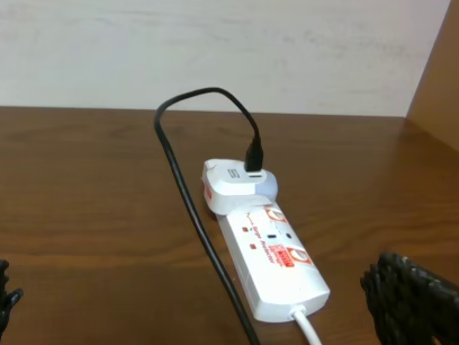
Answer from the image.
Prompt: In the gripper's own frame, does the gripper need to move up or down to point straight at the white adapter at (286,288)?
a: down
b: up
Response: a

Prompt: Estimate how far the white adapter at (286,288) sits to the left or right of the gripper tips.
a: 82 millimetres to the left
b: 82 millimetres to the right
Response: b

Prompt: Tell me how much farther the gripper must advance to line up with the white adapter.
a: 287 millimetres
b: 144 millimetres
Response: b

